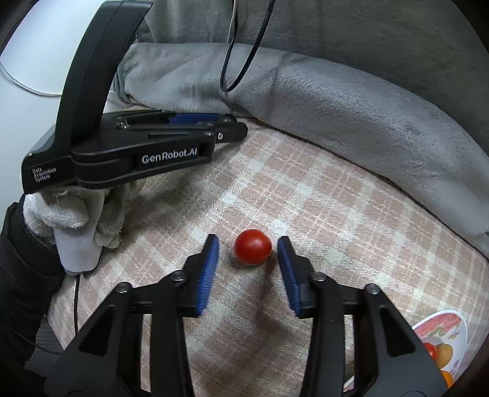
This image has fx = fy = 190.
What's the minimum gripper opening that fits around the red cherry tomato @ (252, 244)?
About 24 millimeters across.

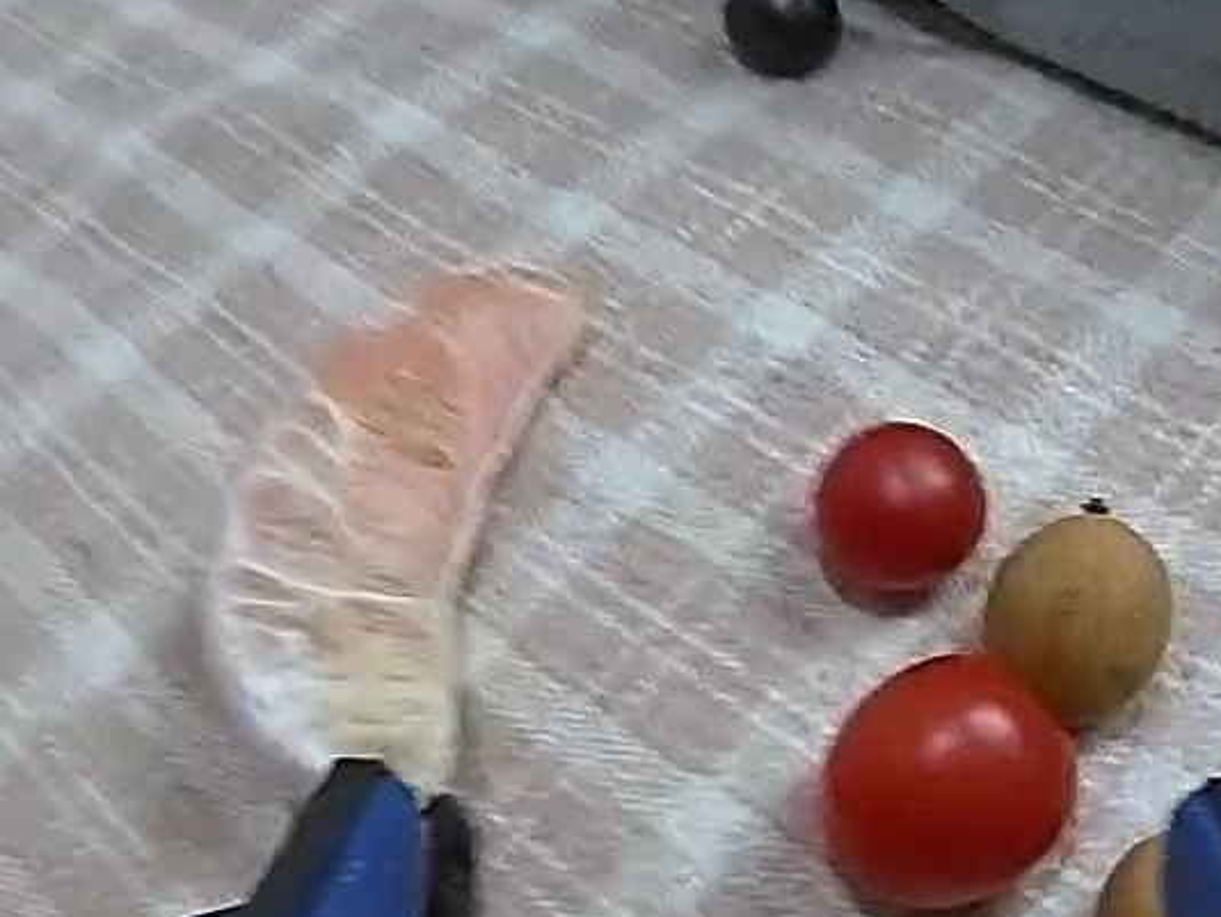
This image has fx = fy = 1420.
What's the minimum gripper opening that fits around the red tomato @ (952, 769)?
About 32 millimeters across.

